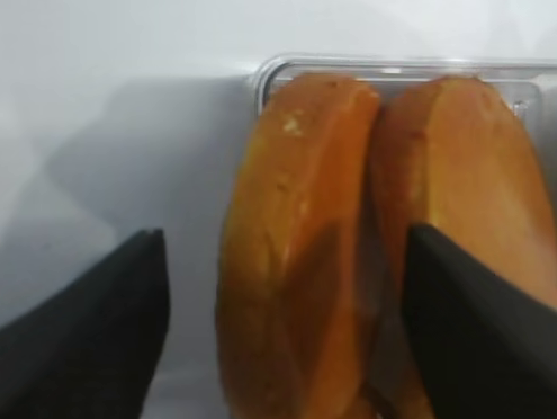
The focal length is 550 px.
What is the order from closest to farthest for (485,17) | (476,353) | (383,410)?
1. (476,353)
2. (383,410)
3. (485,17)

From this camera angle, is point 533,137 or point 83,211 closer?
point 83,211

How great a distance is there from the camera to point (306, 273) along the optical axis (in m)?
0.119

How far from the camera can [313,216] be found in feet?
0.384

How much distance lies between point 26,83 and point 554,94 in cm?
18.9

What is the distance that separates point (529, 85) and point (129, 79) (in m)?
0.148

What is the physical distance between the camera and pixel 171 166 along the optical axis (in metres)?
0.180

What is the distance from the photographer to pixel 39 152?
0.555 ft

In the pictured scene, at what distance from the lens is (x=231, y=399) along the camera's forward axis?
125mm

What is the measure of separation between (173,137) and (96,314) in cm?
10.2

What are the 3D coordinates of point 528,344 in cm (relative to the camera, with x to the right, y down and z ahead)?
(3.2, 1.7, 7.4)

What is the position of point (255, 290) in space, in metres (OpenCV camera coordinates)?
(-0.004, 0.016, 0.111)

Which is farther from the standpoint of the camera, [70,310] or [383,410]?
[383,410]

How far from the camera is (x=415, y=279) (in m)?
0.115

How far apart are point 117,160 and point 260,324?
0.288 feet

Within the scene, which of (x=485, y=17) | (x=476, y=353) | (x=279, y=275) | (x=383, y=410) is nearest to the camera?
(x=476, y=353)

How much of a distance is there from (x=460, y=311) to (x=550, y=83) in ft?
0.510

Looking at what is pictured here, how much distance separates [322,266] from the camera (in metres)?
0.125

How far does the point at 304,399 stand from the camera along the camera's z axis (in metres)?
0.125

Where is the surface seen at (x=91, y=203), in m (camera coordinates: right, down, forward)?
(-0.059, -0.002, 0.177)

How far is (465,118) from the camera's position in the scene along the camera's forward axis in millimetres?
158

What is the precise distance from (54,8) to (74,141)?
1.57 inches

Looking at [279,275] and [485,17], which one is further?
[485,17]
